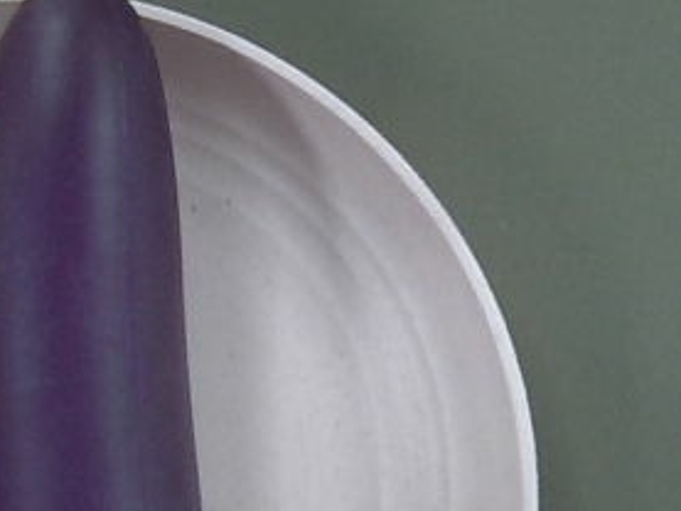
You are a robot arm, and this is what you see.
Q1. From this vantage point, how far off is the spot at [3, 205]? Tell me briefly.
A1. It's about 19.1 cm away.

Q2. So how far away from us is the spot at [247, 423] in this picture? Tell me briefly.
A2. The depth is 23.9 cm.

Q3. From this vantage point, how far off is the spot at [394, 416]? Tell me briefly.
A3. About 23.8 cm from the camera.

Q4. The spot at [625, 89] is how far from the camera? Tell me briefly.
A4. Around 25.5 cm.

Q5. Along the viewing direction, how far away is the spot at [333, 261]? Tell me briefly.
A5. I'd estimate 23.8 cm.

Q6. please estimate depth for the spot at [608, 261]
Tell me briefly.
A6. Estimated at 25.2 cm.

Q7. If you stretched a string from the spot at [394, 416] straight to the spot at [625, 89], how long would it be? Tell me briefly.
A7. My estimate is 8.8 cm.

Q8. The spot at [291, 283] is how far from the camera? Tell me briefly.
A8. That's 24.0 cm.

